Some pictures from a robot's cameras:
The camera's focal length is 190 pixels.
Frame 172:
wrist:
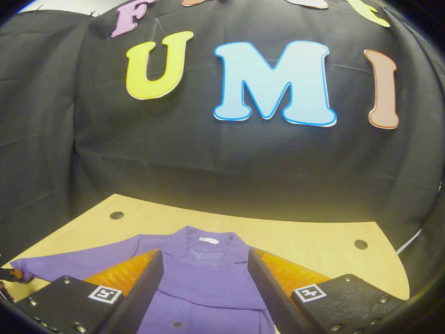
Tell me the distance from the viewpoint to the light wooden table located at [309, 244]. I'd say 44.7 cm.
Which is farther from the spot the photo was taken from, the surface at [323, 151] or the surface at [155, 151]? The more distant is the surface at [155, 151].
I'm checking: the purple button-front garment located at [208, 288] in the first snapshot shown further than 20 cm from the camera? Yep
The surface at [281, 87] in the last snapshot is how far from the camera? The depth is 45.0 cm.
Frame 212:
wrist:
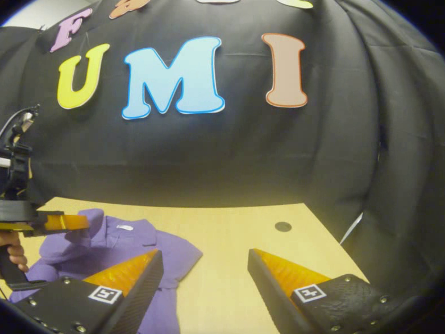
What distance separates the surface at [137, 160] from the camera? The camera is 57.8 cm from the surface at [137, 160].
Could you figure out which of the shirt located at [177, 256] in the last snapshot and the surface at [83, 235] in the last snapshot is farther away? The shirt located at [177, 256] in the last snapshot, by depth.
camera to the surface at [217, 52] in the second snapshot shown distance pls It's about 45.8 cm away.
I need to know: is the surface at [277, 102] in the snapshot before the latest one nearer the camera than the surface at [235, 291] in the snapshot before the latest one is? Nope
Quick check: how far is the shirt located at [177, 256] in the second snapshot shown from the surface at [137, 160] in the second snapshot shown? They're about 39.2 cm apart.
